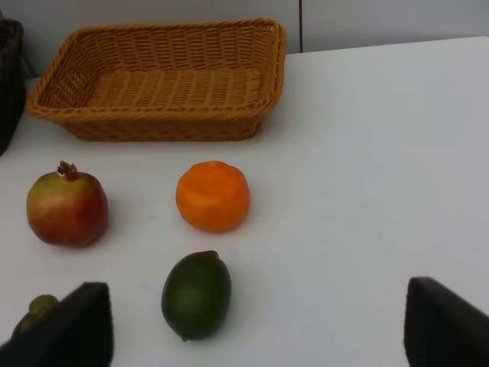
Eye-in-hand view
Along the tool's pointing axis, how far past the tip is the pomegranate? Approx. 28.8cm
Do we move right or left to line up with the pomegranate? Left
